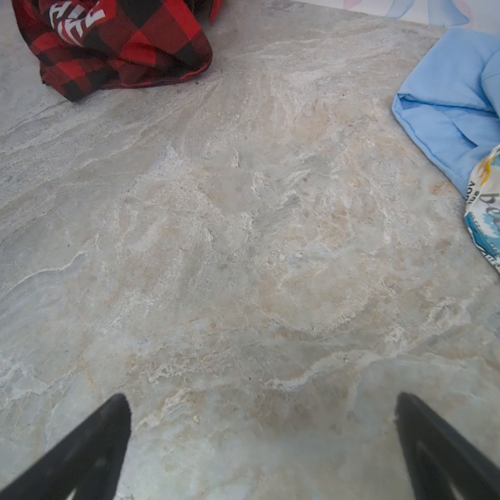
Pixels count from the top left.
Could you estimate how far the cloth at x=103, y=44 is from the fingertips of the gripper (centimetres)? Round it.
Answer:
40 cm
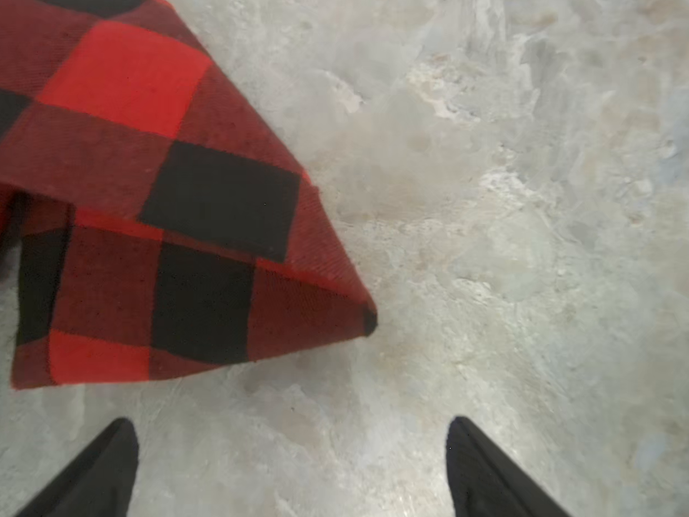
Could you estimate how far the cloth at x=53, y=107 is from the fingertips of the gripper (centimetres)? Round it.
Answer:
10 cm
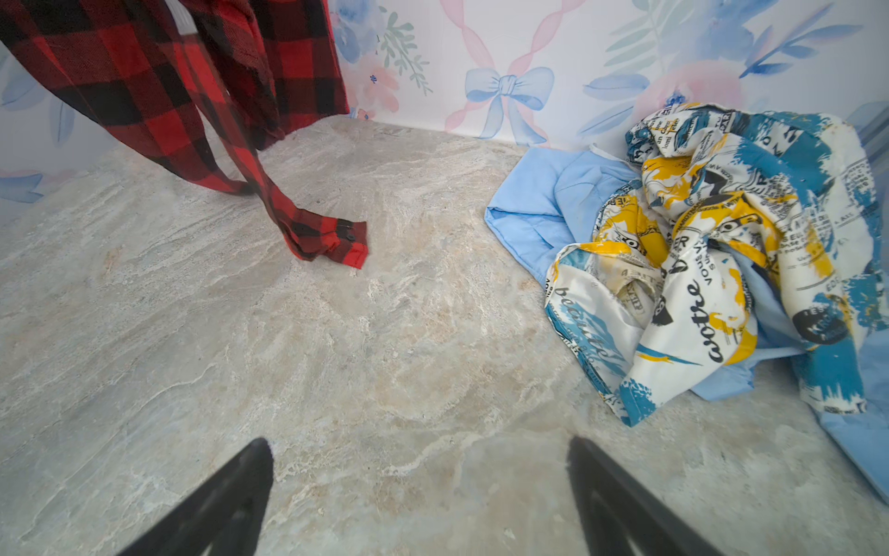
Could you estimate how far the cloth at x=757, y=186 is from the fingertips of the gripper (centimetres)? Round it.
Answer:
39 cm
